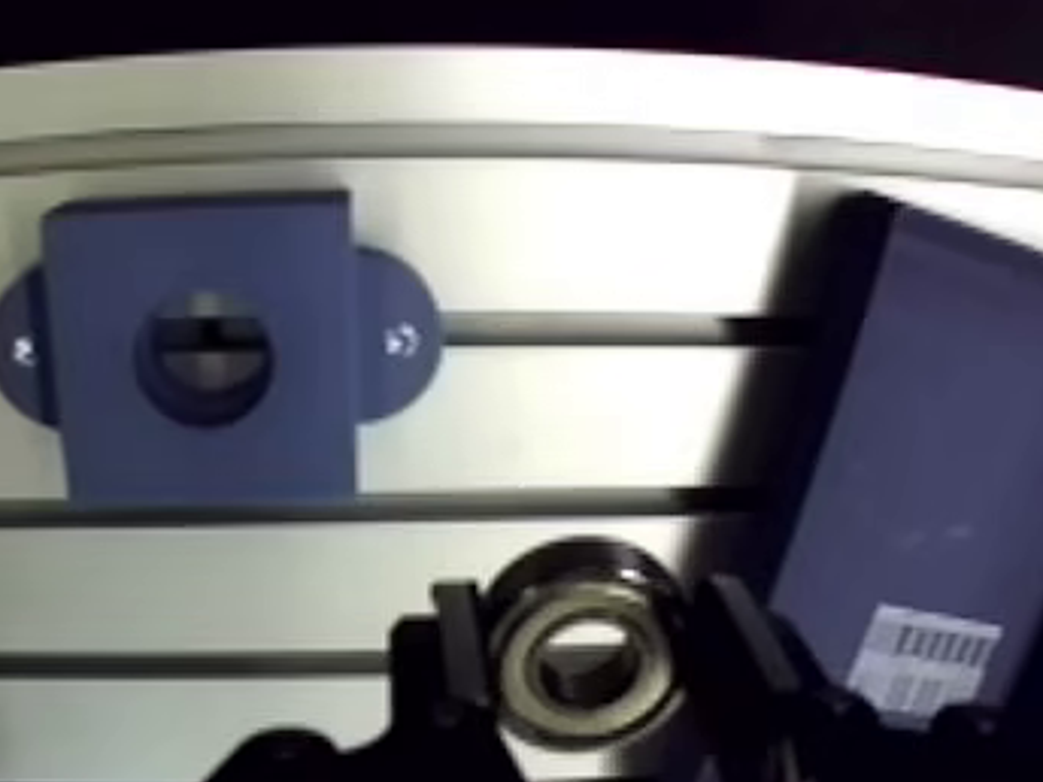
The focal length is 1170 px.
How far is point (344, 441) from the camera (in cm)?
28.7
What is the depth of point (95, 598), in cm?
33.1
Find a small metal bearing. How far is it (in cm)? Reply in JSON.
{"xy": [580, 698], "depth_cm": 18.1}
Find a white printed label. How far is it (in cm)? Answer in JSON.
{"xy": [926, 653], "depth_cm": 33.9}
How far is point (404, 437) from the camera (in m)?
0.32
